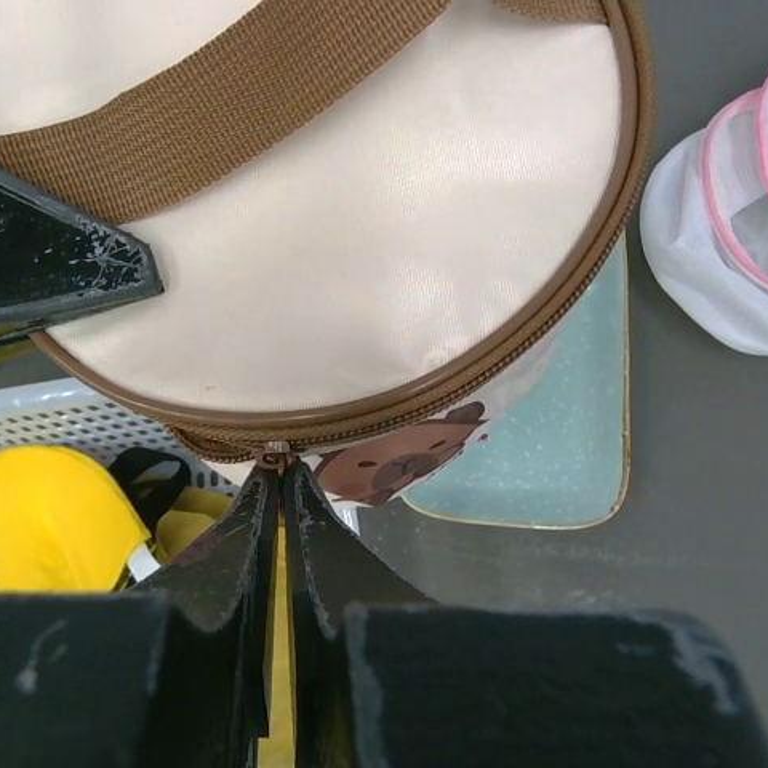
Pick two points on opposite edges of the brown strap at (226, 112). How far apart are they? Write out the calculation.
Physical size ≈ 2.7 cm
Opposite edges: (197, 51), (249, 159)
Size in pixels = sqrt((249 - 197)^2 + (159 - 51)^2) = 120 px
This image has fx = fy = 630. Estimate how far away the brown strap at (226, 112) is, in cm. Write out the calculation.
Distance = focal length * physical size / size in pixels = 630 * 2.7 / 120 = 14.2 cm
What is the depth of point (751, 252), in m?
0.351
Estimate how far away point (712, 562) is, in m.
0.355
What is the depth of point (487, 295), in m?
0.132
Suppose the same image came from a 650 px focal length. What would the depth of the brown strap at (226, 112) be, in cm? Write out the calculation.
Distance = focal length * physical size / size in pixels = 650 * 2.7 / 120 = 14.6 cm
